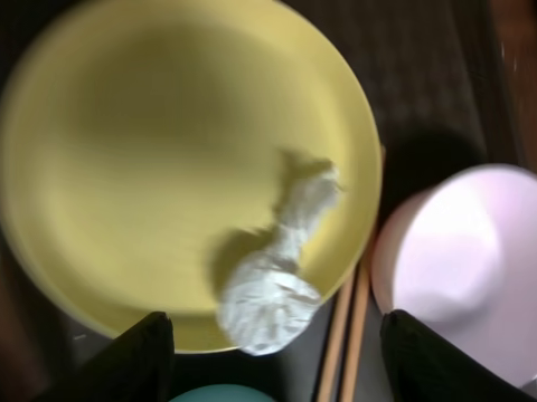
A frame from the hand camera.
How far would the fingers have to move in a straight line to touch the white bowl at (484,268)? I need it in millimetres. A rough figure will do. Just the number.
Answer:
200
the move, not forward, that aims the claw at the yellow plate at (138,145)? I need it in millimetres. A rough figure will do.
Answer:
left by 72, then up by 14
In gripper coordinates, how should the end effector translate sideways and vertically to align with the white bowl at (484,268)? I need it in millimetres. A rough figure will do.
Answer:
right by 139, then down by 72
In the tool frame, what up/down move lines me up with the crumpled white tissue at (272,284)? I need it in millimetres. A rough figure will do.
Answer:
down by 43
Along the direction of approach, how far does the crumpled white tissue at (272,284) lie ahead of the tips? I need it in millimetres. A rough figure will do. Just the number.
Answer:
72
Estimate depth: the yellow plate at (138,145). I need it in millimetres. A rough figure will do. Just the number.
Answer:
192
